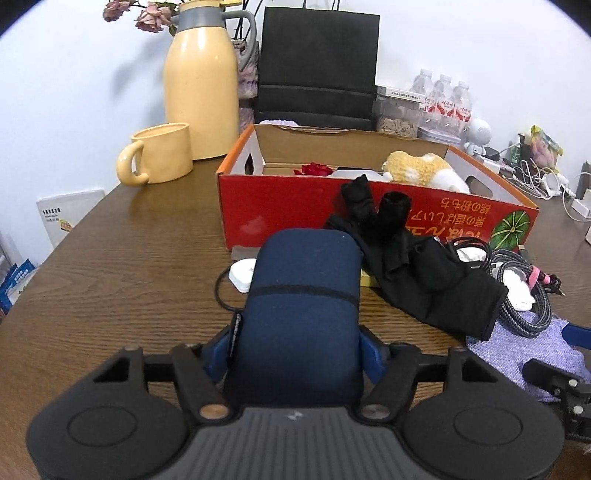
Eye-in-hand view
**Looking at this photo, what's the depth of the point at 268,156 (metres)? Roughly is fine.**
0.40 meters

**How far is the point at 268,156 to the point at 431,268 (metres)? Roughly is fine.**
0.31 meters

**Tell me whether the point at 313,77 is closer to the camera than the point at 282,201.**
no

